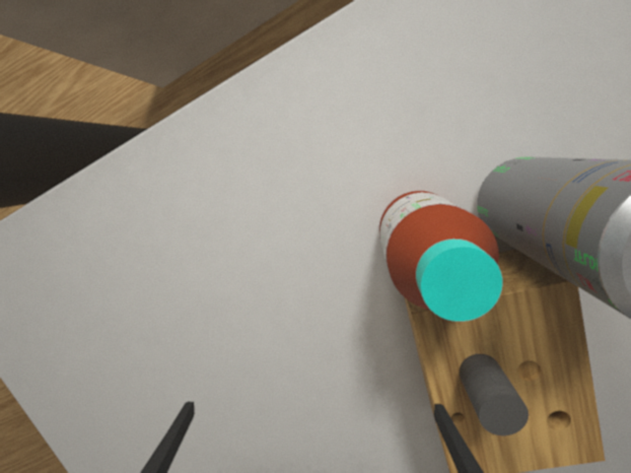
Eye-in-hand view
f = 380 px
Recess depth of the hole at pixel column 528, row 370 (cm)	0.3 cm
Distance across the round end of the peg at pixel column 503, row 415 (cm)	2.1 cm
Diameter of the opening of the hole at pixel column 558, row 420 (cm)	1.2 cm
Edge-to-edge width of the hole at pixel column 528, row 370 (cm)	1.2 cm
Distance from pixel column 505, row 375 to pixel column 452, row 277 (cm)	7.5 cm
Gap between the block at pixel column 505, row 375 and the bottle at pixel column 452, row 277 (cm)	0.3 cm
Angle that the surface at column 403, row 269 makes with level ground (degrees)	61°
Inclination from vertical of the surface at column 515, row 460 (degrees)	90°
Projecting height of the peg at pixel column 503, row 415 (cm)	3.5 cm
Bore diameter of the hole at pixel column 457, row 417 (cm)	0.7 cm
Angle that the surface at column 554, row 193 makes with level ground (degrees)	90°
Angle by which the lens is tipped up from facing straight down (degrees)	14°
